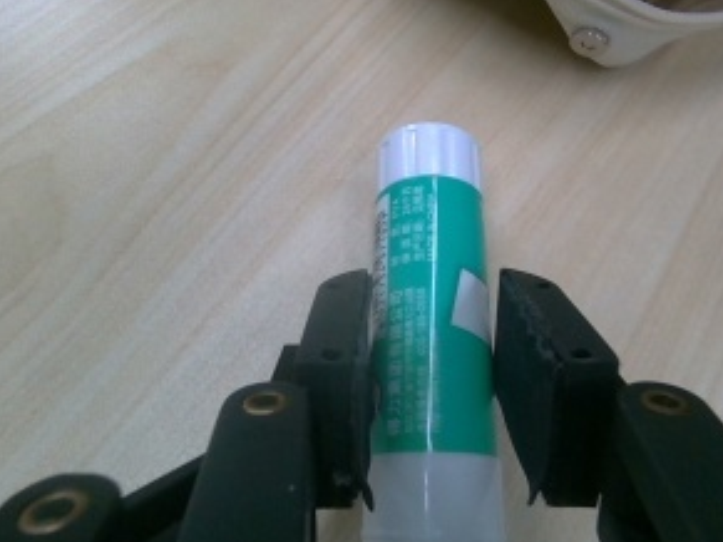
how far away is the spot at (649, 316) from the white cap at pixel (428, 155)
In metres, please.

roughly 0.072 m

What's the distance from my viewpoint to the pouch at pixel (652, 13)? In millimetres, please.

roughly 136 mm

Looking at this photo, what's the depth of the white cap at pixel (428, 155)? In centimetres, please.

roughly 11.3 cm

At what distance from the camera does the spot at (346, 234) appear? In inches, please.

roughly 5.5 in

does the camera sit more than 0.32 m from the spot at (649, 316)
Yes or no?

no

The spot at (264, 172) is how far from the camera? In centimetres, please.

roughly 14.5 cm

